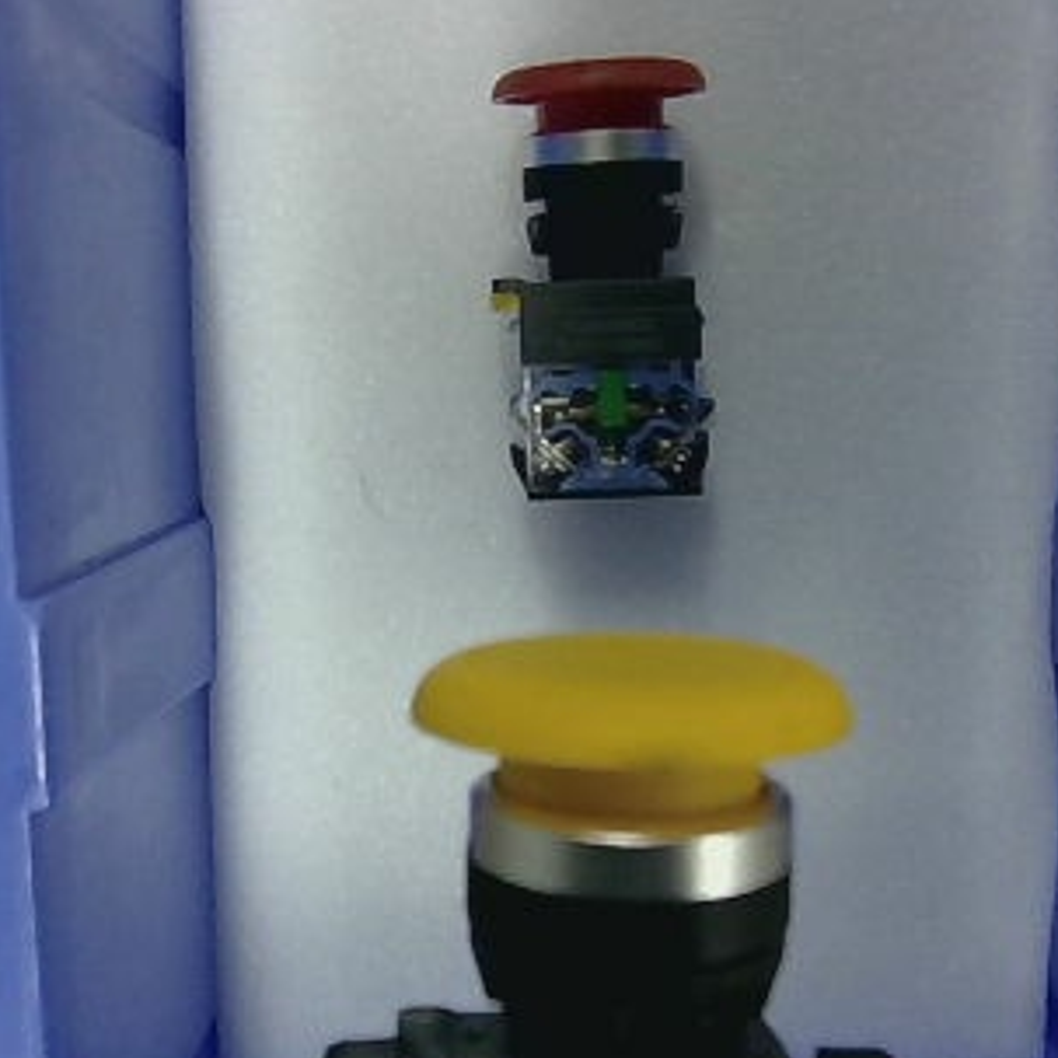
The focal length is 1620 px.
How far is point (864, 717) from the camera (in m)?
0.33
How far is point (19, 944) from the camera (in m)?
0.23
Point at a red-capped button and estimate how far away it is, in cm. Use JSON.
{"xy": [577, 96], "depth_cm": 28.4}
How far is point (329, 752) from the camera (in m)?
0.33
